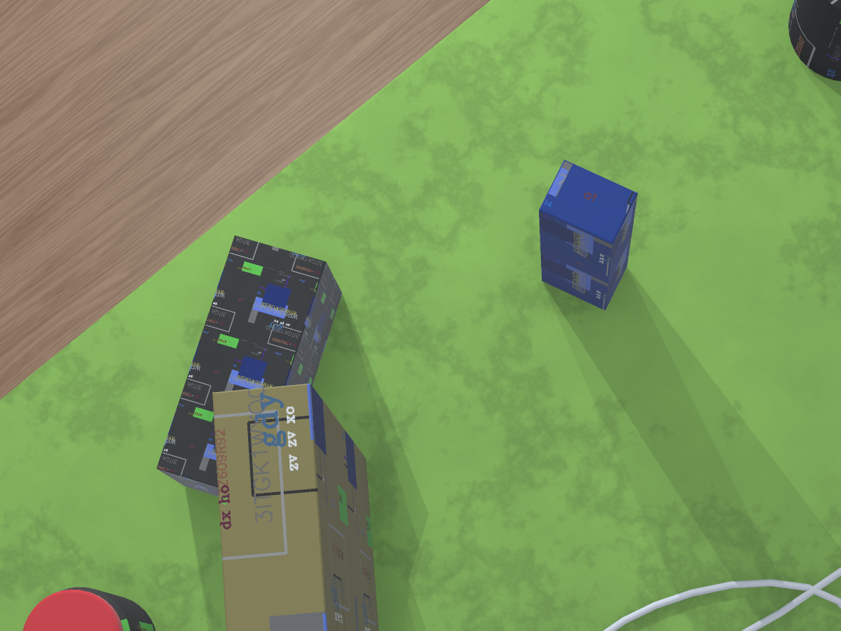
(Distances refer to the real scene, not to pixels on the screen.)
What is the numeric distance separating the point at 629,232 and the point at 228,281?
264mm

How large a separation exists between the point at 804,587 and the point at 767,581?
0.024m

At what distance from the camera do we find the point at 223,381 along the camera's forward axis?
4.046ft

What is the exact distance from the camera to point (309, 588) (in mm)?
997

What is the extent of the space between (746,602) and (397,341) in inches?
11.75

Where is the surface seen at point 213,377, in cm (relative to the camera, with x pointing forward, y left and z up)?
(123.4, 13.5, -4.0)

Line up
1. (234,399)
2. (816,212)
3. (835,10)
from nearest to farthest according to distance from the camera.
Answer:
(234,399), (835,10), (816,212)

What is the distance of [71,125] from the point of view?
227.4cm

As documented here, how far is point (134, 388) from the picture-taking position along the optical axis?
1335 mm

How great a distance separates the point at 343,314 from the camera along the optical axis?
52.58 inches

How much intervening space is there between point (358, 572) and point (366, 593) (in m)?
0.042

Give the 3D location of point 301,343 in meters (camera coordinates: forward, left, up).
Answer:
(1.243, 0.078, -0.019)

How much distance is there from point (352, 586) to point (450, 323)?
254 millimetres

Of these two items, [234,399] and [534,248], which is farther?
[534,248]

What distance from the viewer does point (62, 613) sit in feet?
3.925

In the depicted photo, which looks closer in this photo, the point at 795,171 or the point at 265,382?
the point at 265,382

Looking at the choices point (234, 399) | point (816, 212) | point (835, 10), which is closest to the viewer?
point (234, 399)

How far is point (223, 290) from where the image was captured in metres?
1.246

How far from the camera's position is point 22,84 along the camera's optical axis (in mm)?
2290

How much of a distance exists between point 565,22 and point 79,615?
542 millimetres

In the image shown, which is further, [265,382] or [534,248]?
[534,248]

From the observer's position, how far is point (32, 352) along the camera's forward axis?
7.280 feet

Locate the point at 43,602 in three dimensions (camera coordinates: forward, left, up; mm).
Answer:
(1198, 239, -182)
